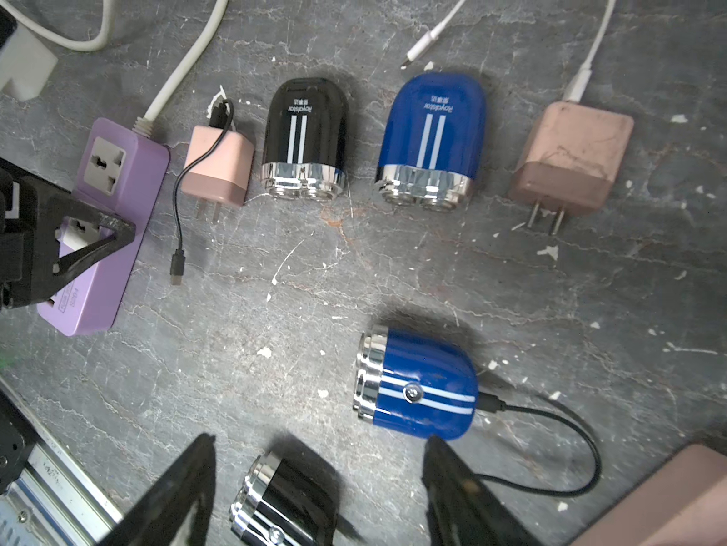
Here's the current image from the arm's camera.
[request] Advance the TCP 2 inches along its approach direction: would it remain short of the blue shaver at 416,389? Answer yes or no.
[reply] yes
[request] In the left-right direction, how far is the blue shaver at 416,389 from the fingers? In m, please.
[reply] right by 0.052 meters
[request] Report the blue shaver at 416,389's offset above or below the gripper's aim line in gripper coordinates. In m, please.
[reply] down by 0.045 meters
